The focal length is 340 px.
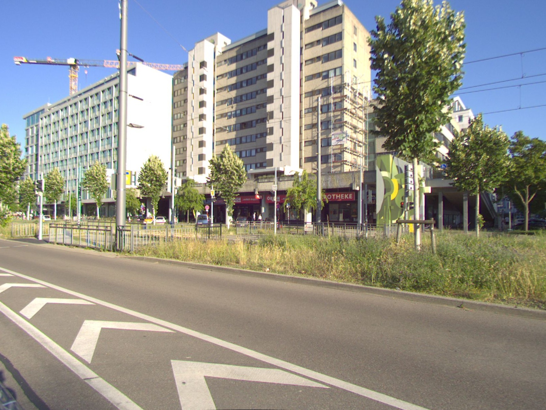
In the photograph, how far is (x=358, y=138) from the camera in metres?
59.0

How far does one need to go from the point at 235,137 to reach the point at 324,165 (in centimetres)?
2103

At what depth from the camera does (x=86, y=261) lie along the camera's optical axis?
10153 mm

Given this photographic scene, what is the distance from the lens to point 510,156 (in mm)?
17677

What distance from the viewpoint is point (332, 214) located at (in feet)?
165

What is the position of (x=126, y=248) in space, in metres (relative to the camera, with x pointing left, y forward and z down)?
(5.34, 12.07, 1.52)

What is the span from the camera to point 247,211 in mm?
61392

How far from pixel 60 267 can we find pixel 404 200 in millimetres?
34574

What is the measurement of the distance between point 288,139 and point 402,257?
51.9 m

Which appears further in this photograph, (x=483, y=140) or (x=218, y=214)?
(x=218, y=214)

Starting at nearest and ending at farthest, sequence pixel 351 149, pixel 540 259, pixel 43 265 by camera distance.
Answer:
pixel 540 259 → pixel 43 265 → pixel 351 149

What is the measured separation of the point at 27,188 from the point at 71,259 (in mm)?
49726

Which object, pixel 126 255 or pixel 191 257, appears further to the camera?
pixel 126 255

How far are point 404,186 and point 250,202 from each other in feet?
72.4

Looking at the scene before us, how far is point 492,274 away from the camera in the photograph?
6262 millimetres

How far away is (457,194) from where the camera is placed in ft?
135

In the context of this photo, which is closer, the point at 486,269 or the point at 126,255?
the point at 486,269

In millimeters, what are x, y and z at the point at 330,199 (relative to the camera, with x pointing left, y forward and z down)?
(-7229, 43438, -748)

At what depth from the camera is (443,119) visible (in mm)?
7567

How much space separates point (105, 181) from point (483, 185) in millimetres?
40190

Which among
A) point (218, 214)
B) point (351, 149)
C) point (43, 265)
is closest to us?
point (43, 265)

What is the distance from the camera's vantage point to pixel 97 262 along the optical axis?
988 cm

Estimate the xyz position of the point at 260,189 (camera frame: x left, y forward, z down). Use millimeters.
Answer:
(1817, 47969, -2073)
